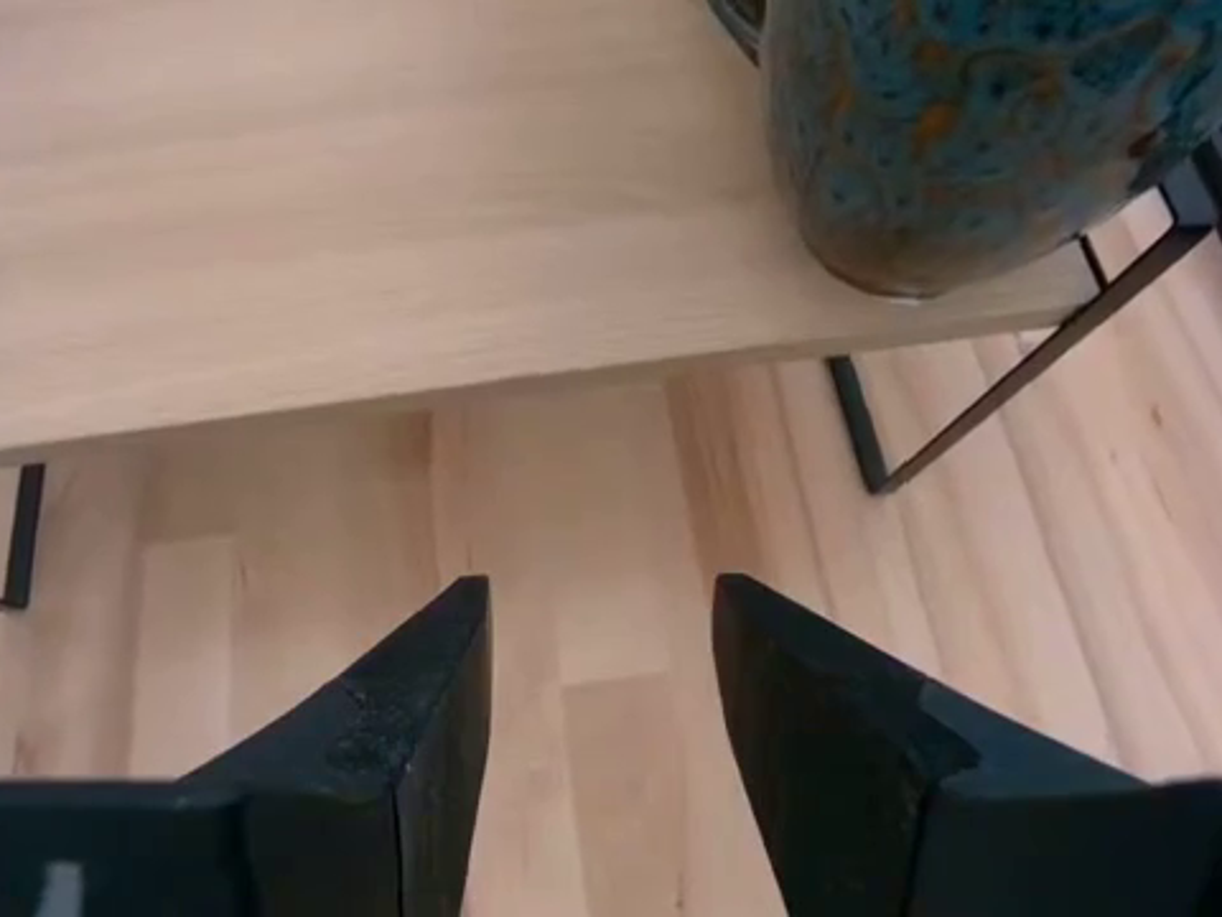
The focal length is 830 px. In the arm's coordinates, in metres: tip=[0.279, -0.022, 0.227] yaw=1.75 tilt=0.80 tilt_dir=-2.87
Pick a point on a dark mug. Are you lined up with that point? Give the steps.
Dark mug: at (978, 118)
Going straight down, the gripper lands at: (613, 765)
Gap right in the image ≈ 0.071 m
Gap up in the image ≈ 0.093 m
Image right, in the arm's axes = (cos(yaw), sin(yaw)) = (cos(1.75), sin(1.75)) = (-0.178, 0.984)
Image up, in the arm's axes = (-sin(yaw), cos(yaw)) = (-0.984, -0.178)
Move = gap right · image right + gap up · image up = 0.071 · (-0.178, 0.984) + 0.093 · (-0.984, -0.178) = (-0.104, 0.053) m
Goal = tip + move = (0.279, -0.022) + (-0.104, 0.053) = (0.175, 0.031) m
Distance to move = √((-0.104)² + 0.053²) = 0.117 m
Lined up (within 0.02 m)? 0.117 ≥ 0.02, so no
